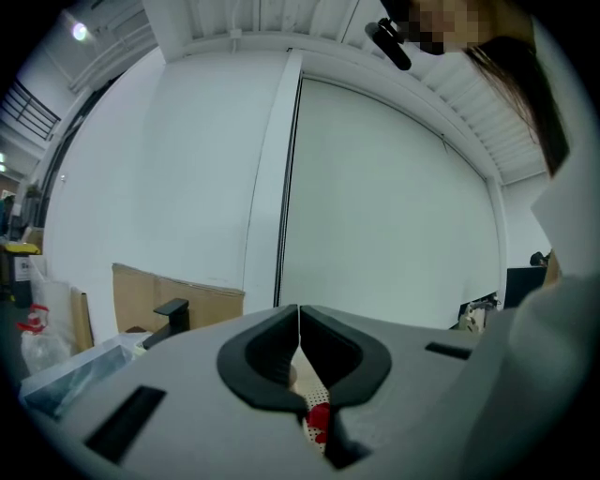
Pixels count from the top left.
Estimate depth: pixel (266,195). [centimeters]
44.1 centimeters
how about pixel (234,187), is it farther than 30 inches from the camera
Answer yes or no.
no
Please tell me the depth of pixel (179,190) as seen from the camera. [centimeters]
42.1 centimeters
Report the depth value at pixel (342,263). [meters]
0.679 meters
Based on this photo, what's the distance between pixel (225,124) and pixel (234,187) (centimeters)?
34.3 centimeters
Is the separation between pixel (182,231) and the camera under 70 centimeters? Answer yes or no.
yes
